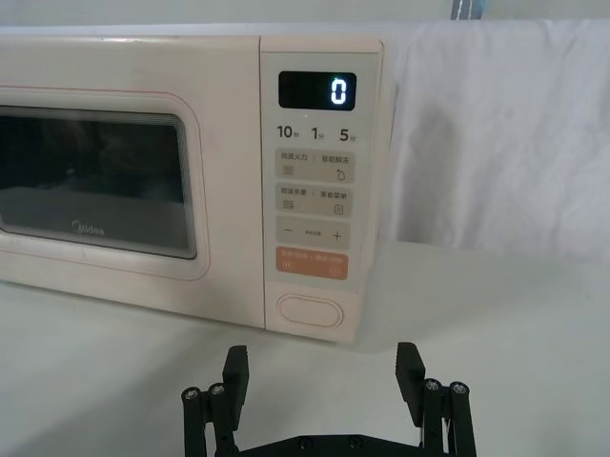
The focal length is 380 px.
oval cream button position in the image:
(309, 311)
